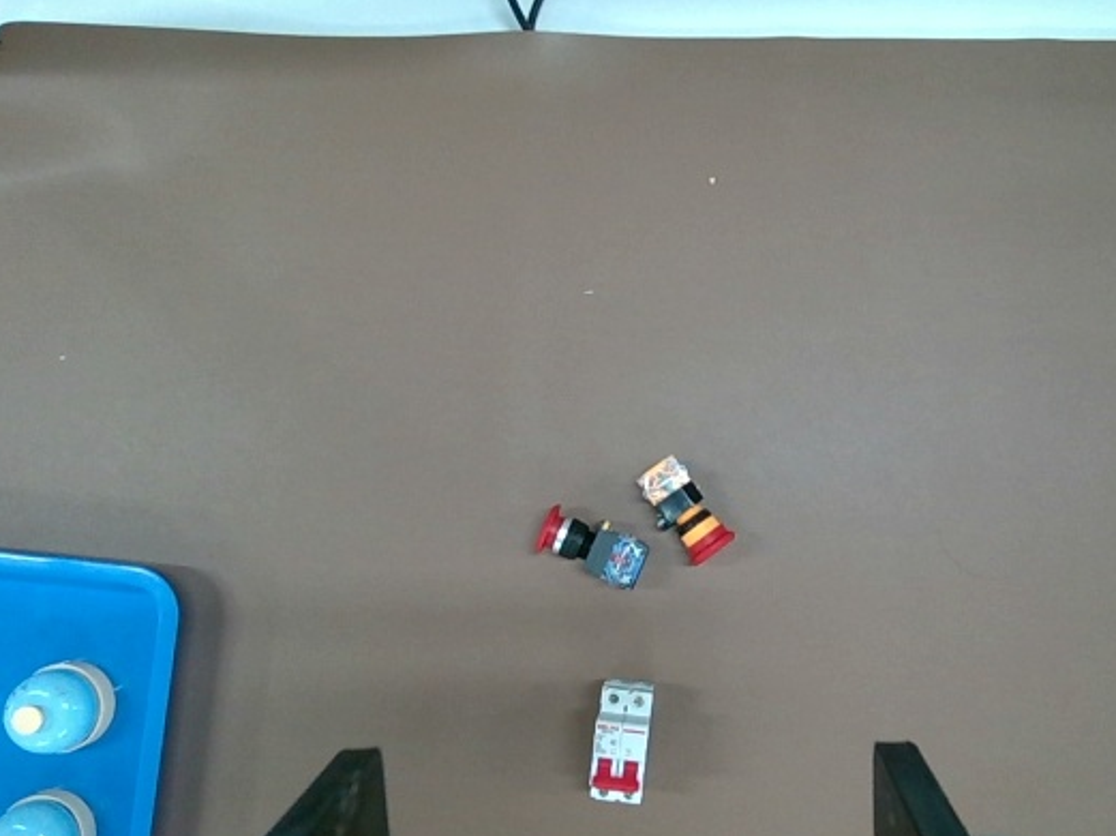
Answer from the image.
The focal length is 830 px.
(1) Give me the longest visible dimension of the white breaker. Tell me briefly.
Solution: Around 7.8 centimeters long.
